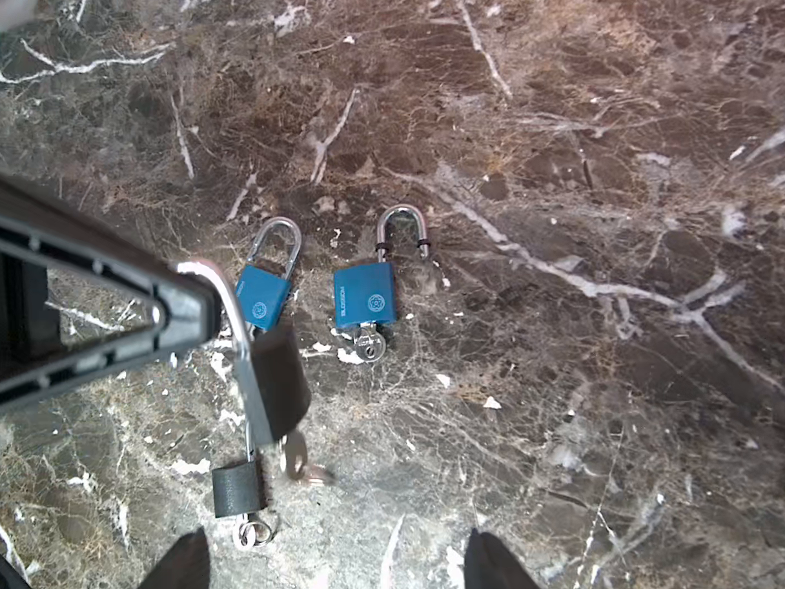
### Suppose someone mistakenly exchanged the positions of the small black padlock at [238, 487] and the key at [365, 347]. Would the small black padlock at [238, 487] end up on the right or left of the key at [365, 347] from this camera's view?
right

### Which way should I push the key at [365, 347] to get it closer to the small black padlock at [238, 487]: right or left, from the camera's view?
left

